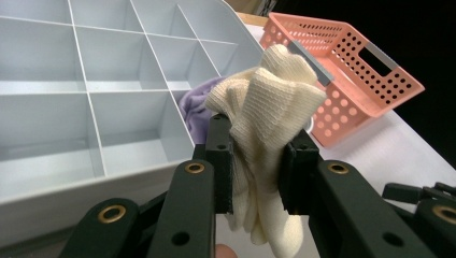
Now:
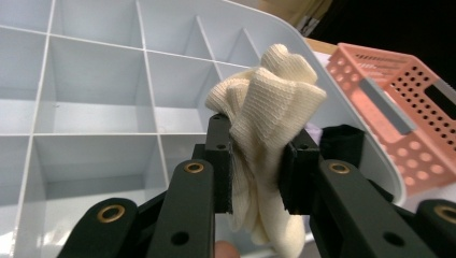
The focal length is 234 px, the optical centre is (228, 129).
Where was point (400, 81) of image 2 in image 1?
[339, 47]
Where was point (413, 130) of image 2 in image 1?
[331, 81]
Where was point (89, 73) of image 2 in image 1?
[27, 53]
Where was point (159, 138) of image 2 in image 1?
[94, 97]
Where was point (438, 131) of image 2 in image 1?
[372, 88]
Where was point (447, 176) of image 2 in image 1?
[360, 116]
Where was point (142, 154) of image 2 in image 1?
[84, 115]
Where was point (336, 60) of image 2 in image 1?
[269, 30]
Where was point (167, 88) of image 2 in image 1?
[108, 64]
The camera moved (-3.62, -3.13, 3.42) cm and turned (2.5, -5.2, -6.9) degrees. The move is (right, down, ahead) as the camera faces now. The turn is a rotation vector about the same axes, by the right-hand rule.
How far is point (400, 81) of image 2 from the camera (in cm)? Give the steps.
Match in image 1: (339, 47)
Lens distortion: small
With the camera's turn undone = (339, 47) rotated by (-2.5, 5.2, 6.9) degrees = (373, 70)
Disparity in x = 373 - 400 = -27 px
Pixels from centre = 373 - 228 = 145 px
Depth = (focal length * move right - pixels from centre * move ahead) / disparity = (234 * (-3.62) - 145 * 3.42) / (-27) = (-847.08 - 495.9) / (-27) = -1342.98 / (-27) = 49.7 cm
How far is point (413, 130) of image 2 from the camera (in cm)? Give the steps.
Match in image 1: (331, 81)
Lens distortion: small
With the camera's turn undone = (331, 81) rotated by (-2.5, 5.2, 6.9) degrees = (361, 104)
Disparity in x = 361 - 413 = -52 px
Pixels from centre = 361 - 228 = 133 px
Depth = (focal length * move right - pixels from centre * move ahead) / disparity = (234 * (-3.62) - 133 * 3.42) / (-52) = (-847.08 - 454.86) / (-52) = -1301.94 / (-52) = 25.0 cm
